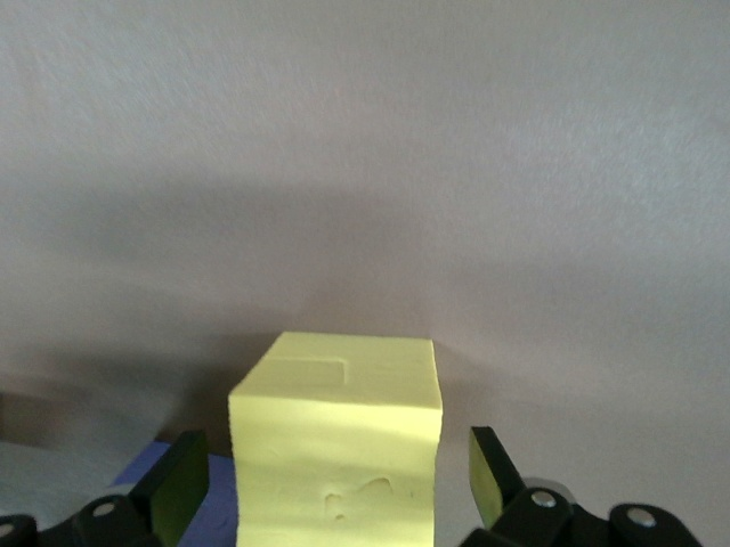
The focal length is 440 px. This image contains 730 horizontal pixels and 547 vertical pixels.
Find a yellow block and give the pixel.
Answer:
(337, 456)

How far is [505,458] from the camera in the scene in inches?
4.86

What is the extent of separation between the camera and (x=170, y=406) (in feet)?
0.644

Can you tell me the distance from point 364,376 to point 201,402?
0.094 meters

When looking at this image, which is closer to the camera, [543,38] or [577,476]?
[543,38]

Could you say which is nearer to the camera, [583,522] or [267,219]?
[583,522]

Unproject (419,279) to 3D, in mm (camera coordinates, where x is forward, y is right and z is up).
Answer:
(176, 20, -2)

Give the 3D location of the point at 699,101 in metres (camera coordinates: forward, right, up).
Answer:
(0.156, 0.118, 0.062)

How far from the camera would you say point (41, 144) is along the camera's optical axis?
0.179 meters

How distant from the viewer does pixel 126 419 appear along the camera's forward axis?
200 millimetres

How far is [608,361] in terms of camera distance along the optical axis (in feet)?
0.577

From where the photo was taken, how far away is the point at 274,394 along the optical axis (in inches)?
4.88

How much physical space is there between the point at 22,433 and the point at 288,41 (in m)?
0.214

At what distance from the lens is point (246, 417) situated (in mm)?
124

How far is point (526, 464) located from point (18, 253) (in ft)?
0.776

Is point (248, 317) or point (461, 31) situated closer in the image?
point (461, 31)

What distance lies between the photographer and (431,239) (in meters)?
0.173
